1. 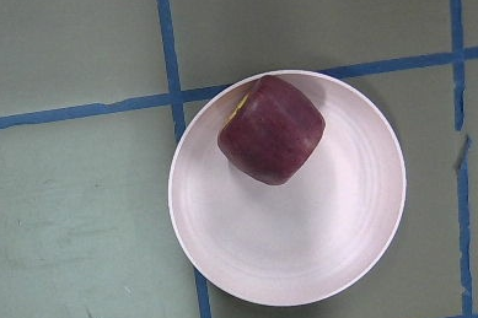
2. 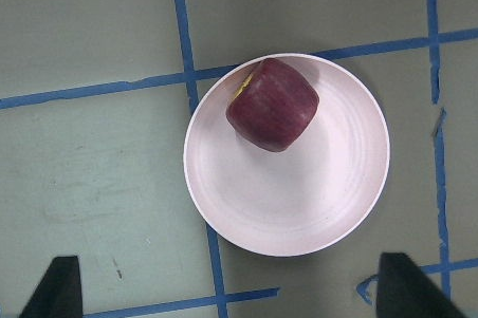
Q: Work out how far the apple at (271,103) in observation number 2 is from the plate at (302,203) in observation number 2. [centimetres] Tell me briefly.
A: ~13.6 cm
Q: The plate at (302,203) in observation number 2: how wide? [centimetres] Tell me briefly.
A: 19.5 cm or so.
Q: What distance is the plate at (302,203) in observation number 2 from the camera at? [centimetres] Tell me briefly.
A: Approximately 49.7 cm.
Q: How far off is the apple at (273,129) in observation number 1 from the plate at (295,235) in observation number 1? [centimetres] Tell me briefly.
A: approx 12.4 cm
